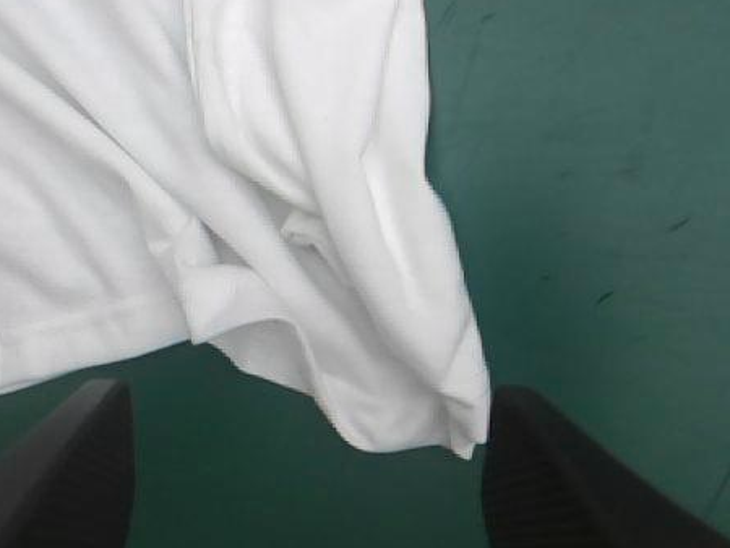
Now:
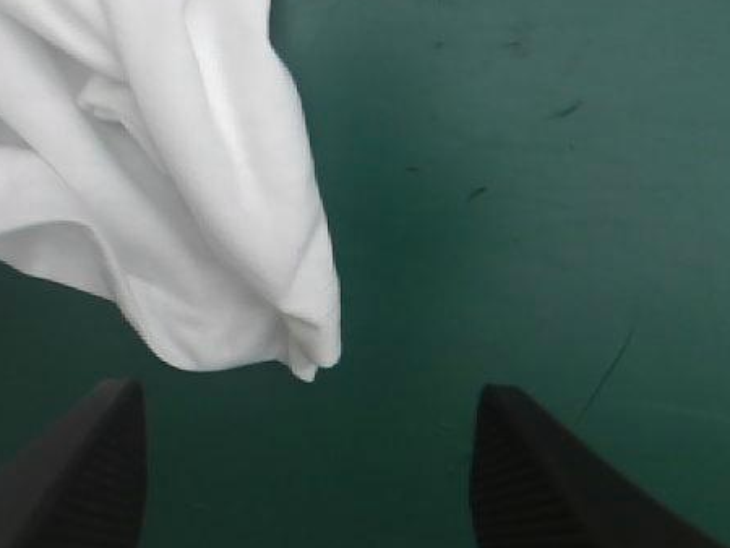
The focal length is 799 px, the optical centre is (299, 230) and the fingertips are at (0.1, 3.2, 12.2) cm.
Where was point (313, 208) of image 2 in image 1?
[464, 308]
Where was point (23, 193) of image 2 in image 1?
[246, 298]
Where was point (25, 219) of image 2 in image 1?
[248, 317]
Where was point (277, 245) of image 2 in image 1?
[436, 337]
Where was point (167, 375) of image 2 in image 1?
[350, 456]
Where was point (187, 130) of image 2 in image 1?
[364, 247]
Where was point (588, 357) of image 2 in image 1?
[715, 444]
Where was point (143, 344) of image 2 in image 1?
[333, 429]
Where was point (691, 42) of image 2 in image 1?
out of view
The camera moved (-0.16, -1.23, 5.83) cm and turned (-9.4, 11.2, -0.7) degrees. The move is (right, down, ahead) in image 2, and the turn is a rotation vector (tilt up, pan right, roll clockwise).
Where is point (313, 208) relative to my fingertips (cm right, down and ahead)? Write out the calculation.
In image 1: (464, 308)
Lens distortion: small
Without the rotation = (464, 308) rotated by (9.4, -11.2, 0.7) degrees = (305, 177)
Disparity in y = 177 - 208 = -31 px
Pixels from centre = 177 - 230 = -53 px
Depth = (focal length * move down - pixels from centre * move ahead) / disparity = (799 * (-1.23) - (-53) * 5.83) / (-31) = (-982.77 - (-308.99)) / (-31) = -673.78 / (-31) = 21.7 cm
Right of the camera = (x - centre x) * depth / focal length = (313 - 299) * 21.7 / 799 = 0.4 cm
Down from the camera = (y - centre y) * depth / focal length = (208 - 230) * 21.7 / 799 = -0.6 cm
Offset = (right, down, depth) - fingertips = (0.4, -0.6, 21.7) - (0.1, 3.2, 12.2) = (0.3, -3.8, 9.5) cm
Between the fingers? no
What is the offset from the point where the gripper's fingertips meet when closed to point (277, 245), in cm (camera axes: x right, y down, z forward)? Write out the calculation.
In image 1: (436, 337)
Lens distortion: small
Without the rotation = (436, 337) rotated by (9.4, -11.2, 0.7) degrees = (277, 205)
Disparity in y = 205 - 245 = -40 px
Pixels from centre = 205 - 230 = -25 px
Depth = (focal length * move down - pixels from centre * move ahead) / disparity = (799 * (-1.23) - (-25) * 5.83) / (-40) = (-982.77 - (-145.75)) / (-40) = -837.02 / (-40) = 20.9 cm
Right of the camera = (x - centre x) * depth / focal length = (277 - 299) * 20.9 / 799 = -0.6 cm
Down from the camera = (y - centre y) * depth / focal length = (245 - 230) * 20.9 / 799 = 0.4 cm
Offset = (right, down, depth) - fingertips = (-0.6, 0.4, 20.9) - (0.1, 3.2, 12.2) = (-0.7, -2.8, 8.7) cm
Between the fingers? no
